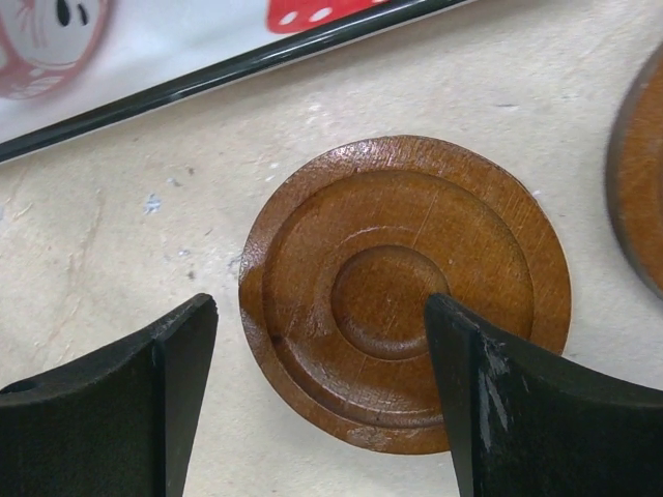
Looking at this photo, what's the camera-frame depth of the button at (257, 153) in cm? not found
